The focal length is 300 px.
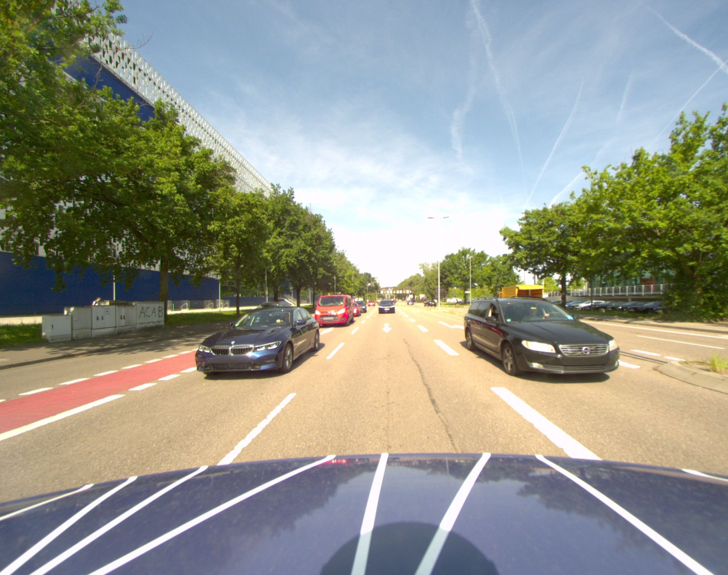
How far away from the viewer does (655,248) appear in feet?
64.4

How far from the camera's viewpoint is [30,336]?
13.7 metres

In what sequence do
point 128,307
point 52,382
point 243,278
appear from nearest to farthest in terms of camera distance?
1. point 52,382
2. point 128,307
3. point 243,278

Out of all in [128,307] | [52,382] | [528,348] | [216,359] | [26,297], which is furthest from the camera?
[26,297]

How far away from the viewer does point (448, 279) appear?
66248 millimetres

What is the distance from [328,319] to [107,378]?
10.7 m

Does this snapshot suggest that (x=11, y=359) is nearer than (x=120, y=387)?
No

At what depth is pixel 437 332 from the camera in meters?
13.8

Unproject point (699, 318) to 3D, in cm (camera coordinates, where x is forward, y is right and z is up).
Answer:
(1655, 2017, -189)

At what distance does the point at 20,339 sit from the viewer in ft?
42.8

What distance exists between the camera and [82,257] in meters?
16.4

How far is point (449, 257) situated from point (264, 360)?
7187 centimetres

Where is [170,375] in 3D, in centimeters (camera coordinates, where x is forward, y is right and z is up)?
(755, -464, -214)

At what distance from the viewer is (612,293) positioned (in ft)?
147

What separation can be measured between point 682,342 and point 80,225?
77.8 ft

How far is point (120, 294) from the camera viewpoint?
33657 mm

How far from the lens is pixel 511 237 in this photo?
3032 centimetres

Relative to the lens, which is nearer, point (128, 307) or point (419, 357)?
point (419, 357)

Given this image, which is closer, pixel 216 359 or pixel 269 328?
pixel 216 359

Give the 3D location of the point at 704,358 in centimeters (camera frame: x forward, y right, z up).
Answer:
(706, 880, -182)

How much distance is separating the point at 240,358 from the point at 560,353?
19.7 ft

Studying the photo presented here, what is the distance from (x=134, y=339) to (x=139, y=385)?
1045 centimetres

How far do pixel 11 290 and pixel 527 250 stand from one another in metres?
42.8
